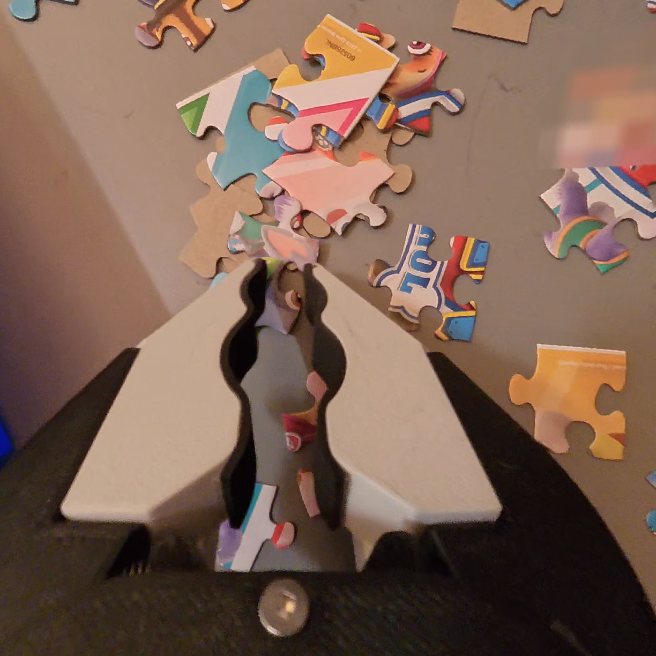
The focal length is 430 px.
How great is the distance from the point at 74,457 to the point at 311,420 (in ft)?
0.33

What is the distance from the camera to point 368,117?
168 mm

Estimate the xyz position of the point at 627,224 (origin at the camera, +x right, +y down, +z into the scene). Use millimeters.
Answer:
(115, -40, 177)

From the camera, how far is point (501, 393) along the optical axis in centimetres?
17.1

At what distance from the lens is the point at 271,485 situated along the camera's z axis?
16.2cm

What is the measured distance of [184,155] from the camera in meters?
0.16

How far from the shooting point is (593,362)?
0.569ft

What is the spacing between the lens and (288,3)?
168mm

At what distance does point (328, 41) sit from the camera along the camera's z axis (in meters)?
0.17

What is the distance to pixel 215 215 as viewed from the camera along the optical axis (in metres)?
0.16

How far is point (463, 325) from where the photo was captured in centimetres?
17.0

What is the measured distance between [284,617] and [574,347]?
15.7 cm

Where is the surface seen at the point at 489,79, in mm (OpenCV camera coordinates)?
(63, -99, 173)

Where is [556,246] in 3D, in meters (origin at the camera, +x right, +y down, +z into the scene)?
(0.087, -0.032, 0.174)
